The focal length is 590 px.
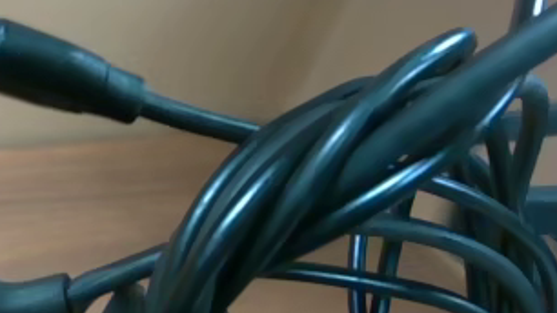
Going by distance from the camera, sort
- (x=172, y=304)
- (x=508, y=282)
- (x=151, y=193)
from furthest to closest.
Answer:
1. (x=151, y=193)
2. (x=508, y=282)
3. (x=172, y=304)

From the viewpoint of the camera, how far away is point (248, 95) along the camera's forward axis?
100.6cm

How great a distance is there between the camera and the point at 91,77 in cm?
11.5

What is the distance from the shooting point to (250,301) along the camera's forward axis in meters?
0.685

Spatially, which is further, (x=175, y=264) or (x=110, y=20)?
(x=110, y=20)

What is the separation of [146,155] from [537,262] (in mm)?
742

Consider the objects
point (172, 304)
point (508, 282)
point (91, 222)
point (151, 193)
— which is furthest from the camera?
point (151, 193)

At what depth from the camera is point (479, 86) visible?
0.312ft

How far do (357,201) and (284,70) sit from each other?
3.109ft

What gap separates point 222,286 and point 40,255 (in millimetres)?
570

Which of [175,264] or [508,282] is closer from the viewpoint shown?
[175,264]

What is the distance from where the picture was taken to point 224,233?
8.8 cm

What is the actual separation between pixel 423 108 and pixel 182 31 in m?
0.751

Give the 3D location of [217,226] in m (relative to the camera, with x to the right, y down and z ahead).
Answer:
(-0.009, 0.010, 0.088)

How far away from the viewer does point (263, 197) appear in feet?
0.300

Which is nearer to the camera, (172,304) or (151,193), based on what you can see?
(172,304)

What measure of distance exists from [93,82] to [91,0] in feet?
2.022

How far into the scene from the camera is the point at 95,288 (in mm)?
113

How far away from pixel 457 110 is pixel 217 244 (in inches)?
1.64

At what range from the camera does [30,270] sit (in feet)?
1.888

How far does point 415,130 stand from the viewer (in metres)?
0.096

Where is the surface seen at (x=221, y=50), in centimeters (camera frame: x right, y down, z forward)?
(-8.9, -16.2, 88.9)

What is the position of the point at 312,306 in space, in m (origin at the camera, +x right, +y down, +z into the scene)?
(0.035, 0.174, 0.725)
